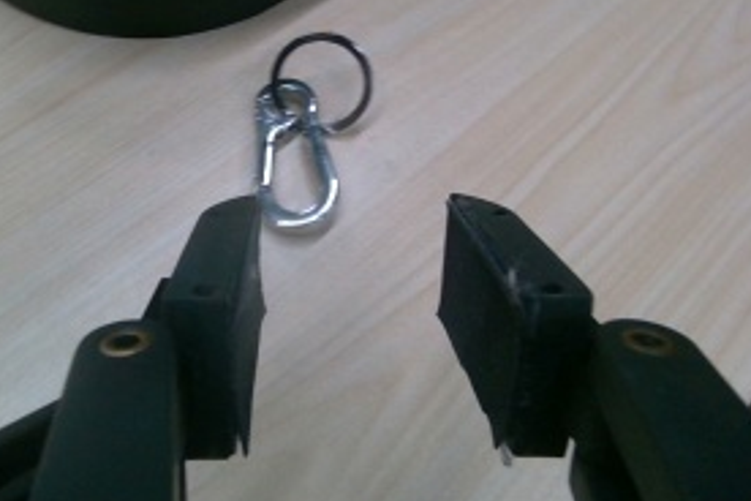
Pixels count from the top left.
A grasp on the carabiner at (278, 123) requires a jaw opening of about 0.7 inches.
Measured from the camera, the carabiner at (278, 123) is 6.9 inches away.
